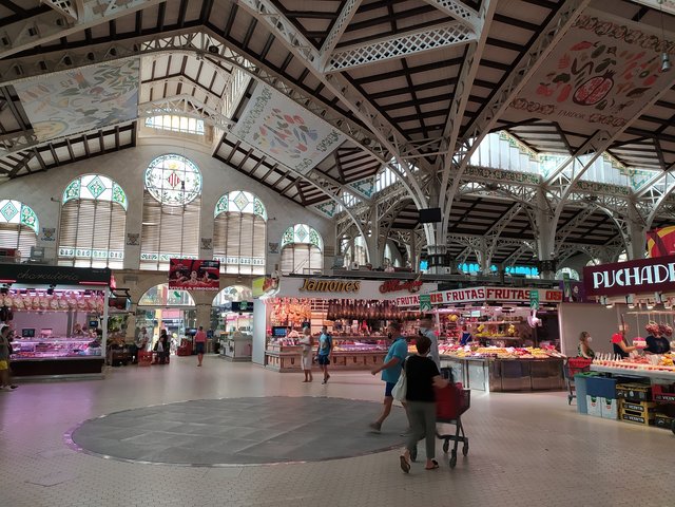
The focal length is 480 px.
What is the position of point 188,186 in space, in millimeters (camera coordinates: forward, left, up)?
(28969, 9019, 4047)

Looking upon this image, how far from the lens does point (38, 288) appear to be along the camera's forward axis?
45.8ft

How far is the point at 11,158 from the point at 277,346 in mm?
17043

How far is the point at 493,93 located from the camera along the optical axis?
15.7 m

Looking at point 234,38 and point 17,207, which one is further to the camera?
point 17,207

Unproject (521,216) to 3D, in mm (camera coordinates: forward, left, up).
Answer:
(30703, -11788, 2398)

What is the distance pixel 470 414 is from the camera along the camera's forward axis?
26.6 feet

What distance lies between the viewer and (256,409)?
855cm

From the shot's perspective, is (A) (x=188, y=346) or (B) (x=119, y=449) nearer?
(B) (x=119, y=449)

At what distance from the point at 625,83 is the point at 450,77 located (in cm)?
537

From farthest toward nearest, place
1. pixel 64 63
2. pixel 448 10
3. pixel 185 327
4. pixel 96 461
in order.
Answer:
pixel 185 327 > pixel 64 63 > pixel 448 10 > pixel 96 461

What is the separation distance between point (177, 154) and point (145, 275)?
24.4 feet

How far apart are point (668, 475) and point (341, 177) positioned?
70.8 ft

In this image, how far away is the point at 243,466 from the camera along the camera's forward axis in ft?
16.5

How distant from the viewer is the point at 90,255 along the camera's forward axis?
1036 inches

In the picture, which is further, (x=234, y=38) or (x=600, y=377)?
(x=234, y=38)

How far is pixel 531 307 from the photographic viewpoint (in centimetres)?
1242

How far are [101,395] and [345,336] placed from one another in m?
8.91

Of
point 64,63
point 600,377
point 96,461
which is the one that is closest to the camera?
point 96,461

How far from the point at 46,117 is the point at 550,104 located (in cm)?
1704

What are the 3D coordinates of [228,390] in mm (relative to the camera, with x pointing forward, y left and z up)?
(11266, 2565, -3210)

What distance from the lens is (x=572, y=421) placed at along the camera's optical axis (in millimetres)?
7516

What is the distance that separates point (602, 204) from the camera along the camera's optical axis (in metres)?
25.4
